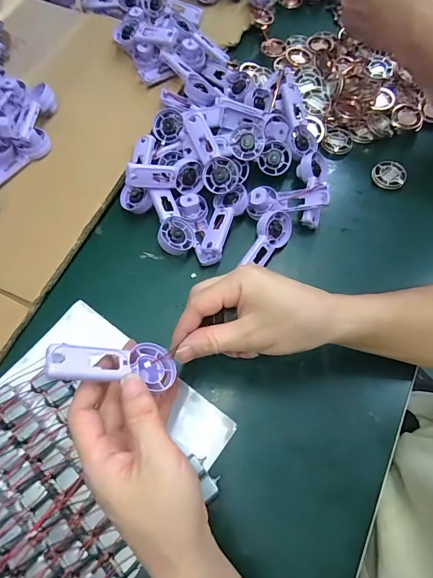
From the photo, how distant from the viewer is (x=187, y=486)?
231 millimetres

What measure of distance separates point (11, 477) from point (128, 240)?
25.5cm

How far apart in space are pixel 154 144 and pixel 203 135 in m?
0.07

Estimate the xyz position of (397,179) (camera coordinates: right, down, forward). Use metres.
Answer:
(0.220, -0.133, 0.446)

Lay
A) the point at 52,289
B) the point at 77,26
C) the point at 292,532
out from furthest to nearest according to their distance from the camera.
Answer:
the point at 77,26 > the point at 52,289 > the point at 292,532

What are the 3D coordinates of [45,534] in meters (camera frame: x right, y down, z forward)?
(-0.138, 0.199, 0.297)

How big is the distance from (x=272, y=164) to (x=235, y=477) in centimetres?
34.3

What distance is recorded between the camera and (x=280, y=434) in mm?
344

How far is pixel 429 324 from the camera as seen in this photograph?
0.31 meters

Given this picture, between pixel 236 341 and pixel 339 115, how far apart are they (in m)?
0.36

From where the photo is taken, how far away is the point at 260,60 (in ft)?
1.74

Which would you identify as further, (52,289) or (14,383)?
(52,289)

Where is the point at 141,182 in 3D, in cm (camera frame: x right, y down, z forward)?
(-8.1, -11.4, 39.2)

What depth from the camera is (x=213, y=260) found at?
0.40 m

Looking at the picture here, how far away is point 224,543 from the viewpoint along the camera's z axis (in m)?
0.30

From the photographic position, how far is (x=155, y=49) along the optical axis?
474 millimetres

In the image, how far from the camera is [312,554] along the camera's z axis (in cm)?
30.2

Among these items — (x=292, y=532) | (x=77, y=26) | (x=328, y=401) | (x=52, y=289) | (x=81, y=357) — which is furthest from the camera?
(x=77, y=26)

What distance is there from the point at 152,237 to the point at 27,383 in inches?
7.81

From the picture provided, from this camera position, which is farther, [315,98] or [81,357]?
[315,98]

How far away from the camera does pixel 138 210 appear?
0.42m

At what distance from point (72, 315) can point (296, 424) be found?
0.25 metres

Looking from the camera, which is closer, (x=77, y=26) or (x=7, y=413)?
(x=7, y=413)
